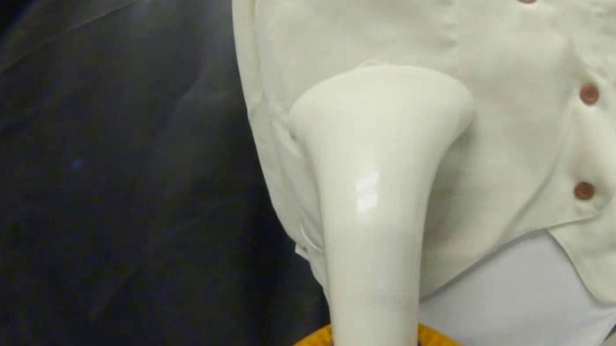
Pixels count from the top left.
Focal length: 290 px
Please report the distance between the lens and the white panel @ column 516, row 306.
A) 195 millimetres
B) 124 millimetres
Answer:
A
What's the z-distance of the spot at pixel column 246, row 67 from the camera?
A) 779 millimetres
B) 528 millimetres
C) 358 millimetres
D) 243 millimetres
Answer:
D
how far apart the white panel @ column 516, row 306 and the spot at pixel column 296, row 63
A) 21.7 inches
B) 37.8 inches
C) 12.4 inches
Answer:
C
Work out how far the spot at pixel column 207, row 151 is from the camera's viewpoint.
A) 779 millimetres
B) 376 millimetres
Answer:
B
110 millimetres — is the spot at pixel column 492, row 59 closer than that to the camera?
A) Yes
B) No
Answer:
B
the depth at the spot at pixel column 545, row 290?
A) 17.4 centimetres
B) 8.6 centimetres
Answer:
A
